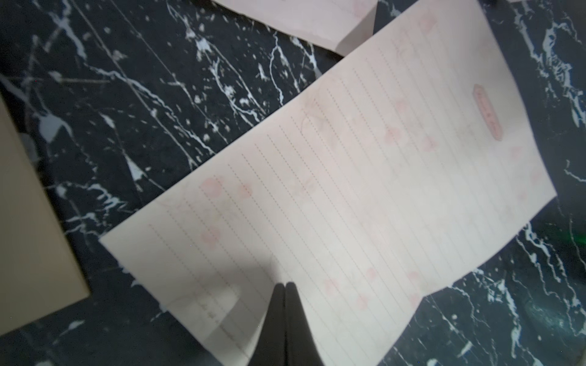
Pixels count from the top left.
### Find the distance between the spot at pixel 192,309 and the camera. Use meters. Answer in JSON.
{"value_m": 0.093}

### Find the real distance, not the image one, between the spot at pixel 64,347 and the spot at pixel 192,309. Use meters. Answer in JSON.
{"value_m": 0.047}

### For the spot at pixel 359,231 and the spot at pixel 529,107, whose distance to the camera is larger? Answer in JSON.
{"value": "spot at pixel 529,107"}

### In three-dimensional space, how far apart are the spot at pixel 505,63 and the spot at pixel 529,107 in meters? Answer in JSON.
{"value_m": 0.038}

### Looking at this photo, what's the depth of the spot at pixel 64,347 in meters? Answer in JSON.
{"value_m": 0.080}

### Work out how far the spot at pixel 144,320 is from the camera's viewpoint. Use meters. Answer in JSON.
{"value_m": 0.088}

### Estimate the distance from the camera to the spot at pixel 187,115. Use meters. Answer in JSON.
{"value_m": 0.094}

